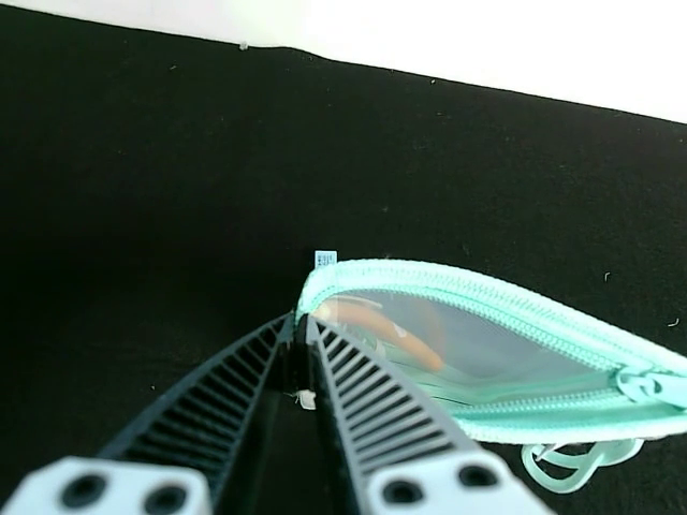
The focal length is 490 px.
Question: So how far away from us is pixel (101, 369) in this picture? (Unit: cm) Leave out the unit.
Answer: 27.5

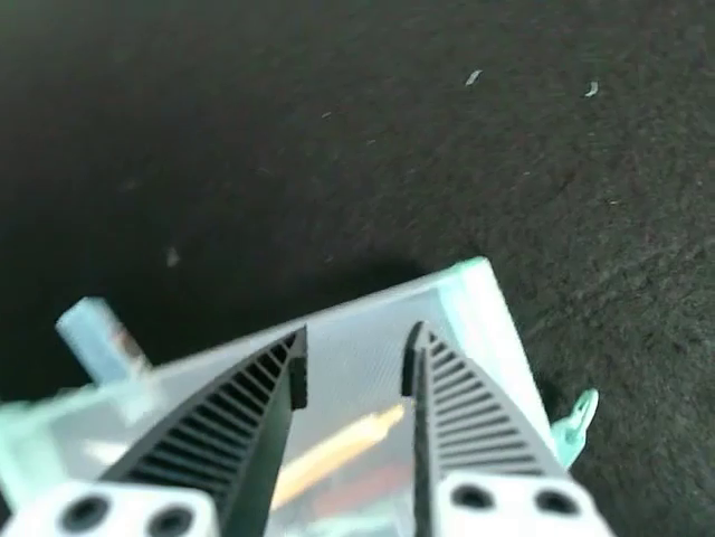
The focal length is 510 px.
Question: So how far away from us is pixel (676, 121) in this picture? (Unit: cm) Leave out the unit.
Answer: 22.6

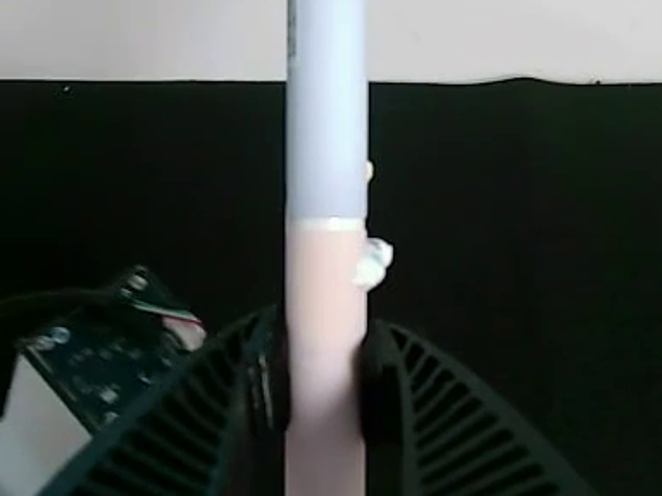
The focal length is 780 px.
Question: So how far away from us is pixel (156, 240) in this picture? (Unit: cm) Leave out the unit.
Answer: 45.3

